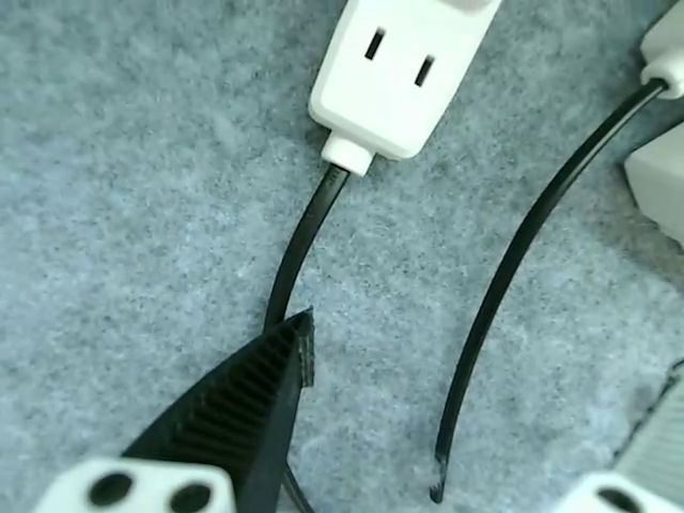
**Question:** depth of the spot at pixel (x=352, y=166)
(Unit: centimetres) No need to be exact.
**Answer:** about 11 cm

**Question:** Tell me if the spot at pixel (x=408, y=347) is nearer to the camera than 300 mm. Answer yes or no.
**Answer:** yes

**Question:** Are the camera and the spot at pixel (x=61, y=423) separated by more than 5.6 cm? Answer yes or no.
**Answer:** yes

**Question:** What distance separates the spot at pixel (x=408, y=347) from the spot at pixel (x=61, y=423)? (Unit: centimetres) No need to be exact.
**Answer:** about 10 cm

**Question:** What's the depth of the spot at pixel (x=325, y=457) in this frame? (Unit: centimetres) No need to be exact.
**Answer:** about 14 cm

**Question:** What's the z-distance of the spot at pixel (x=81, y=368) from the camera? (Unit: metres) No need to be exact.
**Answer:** about 0.13 m

